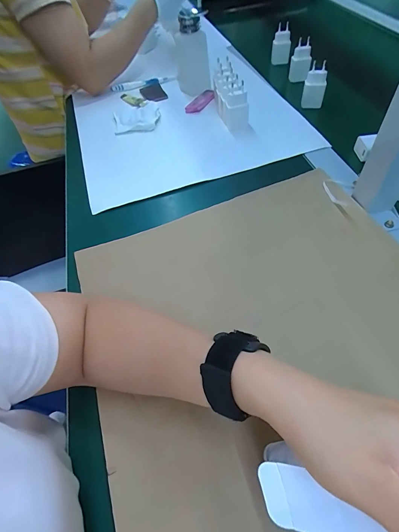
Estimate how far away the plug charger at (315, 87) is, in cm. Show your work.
Edge pixels: (324, 60), (315, 109)
Physical size ≈ 9.9 cm
Apparent size = √((324 − 315)² + (109 − 60)²) = 50 px
Focal length ≈ 300 px
Depth = focal length × physical size ÷ apparent size = 300 × 9.9 ÷ 50 = 59.4 cm
